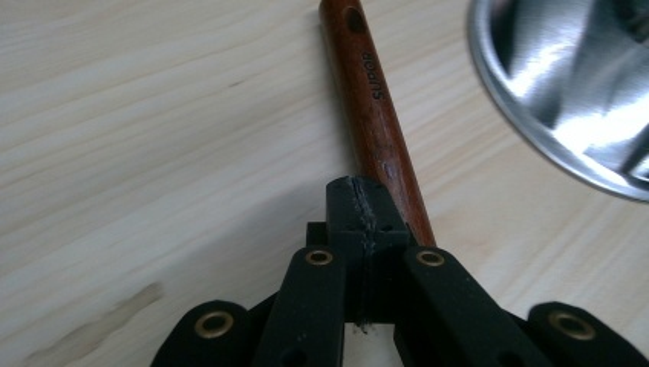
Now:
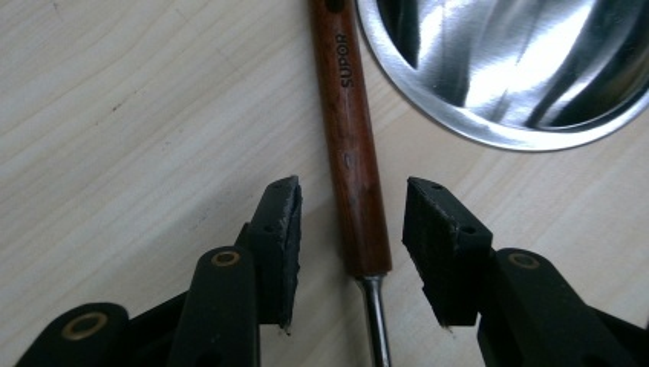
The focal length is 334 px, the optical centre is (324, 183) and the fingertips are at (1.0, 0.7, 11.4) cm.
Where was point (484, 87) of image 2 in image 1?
[581, 131]
